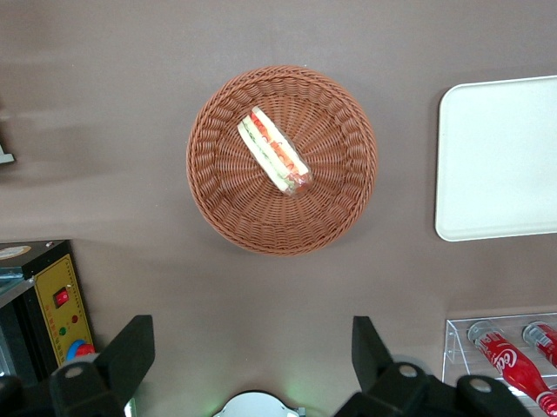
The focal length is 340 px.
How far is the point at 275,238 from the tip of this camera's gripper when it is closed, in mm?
411

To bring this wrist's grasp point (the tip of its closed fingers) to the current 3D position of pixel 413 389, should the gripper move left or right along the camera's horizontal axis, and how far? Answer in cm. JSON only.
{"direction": "right", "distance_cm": 5.0}

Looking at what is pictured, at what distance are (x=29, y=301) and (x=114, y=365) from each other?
0.513 metres

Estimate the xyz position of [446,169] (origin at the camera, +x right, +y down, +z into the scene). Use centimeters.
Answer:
(28.2, -7.4, 57.4)

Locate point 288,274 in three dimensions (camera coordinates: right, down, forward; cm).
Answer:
(1.4, 11.6, 63.2)

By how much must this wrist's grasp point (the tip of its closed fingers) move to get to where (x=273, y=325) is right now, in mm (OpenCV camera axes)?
(-2, 169, 500)

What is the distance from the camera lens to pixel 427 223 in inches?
23.75

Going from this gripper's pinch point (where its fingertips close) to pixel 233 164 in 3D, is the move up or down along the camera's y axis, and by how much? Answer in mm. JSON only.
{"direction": "up", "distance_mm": 133}

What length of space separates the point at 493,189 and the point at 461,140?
108 mm

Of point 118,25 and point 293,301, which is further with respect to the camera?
point 293,301

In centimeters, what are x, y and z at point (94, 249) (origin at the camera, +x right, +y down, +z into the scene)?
(-34.4, 6.8, 61.9)

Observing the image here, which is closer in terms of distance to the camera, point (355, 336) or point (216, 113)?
point (355, 336)

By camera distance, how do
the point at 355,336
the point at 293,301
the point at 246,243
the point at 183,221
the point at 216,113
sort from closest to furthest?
the point at 355,336, the point at 216,113, the point at 246,243, the point at 183,221, the point at 293,301

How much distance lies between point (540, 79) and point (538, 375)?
0.466m

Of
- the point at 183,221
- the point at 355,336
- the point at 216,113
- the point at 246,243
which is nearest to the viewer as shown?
the point at 355,336

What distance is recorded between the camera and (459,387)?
0.313 ft

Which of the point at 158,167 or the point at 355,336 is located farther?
the point at 158,167

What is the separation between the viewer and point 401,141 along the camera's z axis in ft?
1.846

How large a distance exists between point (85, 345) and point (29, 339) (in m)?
0.131

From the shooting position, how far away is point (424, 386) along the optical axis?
0.098 meters

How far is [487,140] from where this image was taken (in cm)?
56.0

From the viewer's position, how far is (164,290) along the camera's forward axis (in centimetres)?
64.3

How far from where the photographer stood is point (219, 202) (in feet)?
1.853

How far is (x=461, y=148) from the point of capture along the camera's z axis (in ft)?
1.851

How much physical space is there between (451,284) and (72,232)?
0.710 meters

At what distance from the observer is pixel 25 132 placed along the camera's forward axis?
0.560m

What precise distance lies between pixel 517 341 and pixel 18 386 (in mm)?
817
